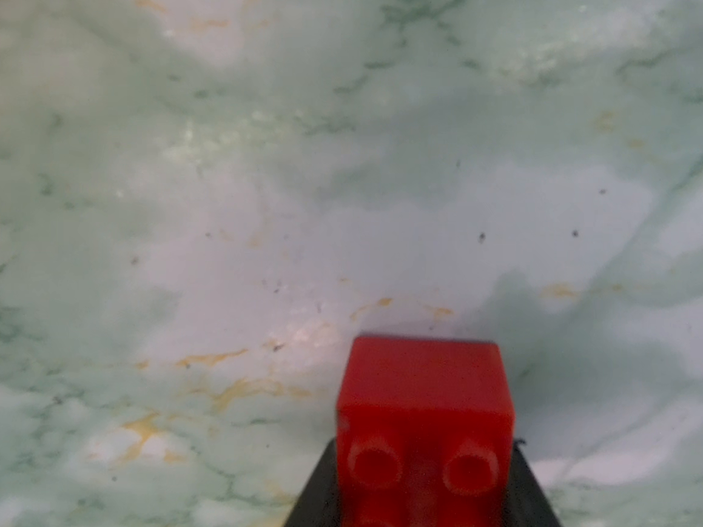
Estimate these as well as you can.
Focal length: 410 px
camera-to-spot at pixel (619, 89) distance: 0.063 metres
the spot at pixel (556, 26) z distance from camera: 0.062 metres
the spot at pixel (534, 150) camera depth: 0.070 metres
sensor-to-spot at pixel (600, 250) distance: 0.074 metres
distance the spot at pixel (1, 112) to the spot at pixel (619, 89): 0.118 metres
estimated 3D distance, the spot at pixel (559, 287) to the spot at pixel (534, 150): 0.027 metres
